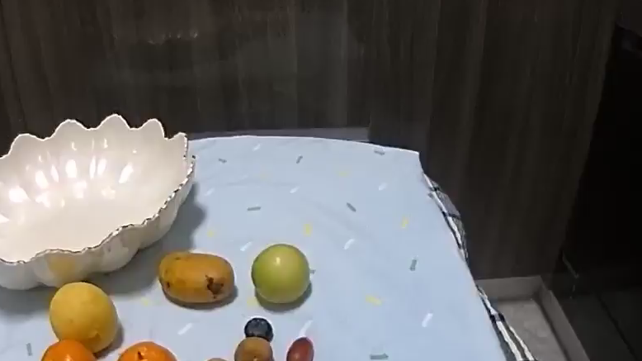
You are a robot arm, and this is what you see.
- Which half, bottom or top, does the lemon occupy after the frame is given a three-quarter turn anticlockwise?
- top
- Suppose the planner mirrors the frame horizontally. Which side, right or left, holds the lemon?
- right
